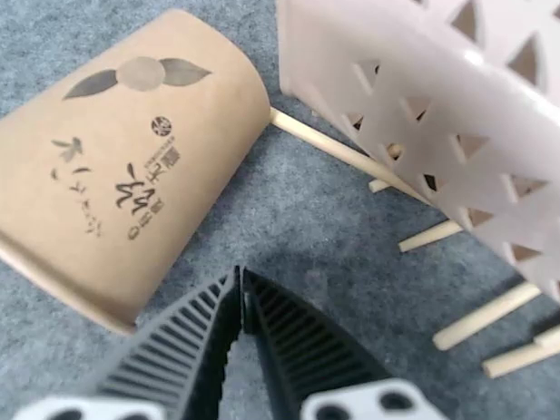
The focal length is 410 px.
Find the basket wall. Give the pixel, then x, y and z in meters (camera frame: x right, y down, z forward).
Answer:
[439, 91], at (0.038, -0.028, 0.098)

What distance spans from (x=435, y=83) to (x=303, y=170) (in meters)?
0.074

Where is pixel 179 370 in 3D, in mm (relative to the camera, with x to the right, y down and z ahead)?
(-20, 32, 82)

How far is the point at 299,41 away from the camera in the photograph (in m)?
0.128

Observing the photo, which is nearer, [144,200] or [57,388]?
[144,200]

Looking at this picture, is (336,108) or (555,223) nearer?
(555,223)

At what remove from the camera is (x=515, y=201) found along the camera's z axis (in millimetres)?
109

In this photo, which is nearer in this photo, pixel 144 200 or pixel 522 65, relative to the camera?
pixel 522 65

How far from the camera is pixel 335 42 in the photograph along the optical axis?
113mm

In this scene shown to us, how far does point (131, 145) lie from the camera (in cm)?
10.8

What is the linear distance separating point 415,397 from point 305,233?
0.091 m

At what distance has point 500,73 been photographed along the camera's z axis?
3.40 inches

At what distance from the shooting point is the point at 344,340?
0.299 feet

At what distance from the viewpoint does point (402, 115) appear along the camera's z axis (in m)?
0.116

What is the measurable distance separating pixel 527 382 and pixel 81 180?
0.153 m

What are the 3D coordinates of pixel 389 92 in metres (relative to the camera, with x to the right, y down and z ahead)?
(0.030, -0.032, 0.113)

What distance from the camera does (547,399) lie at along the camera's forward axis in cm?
13.8

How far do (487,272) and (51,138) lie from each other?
147 mm
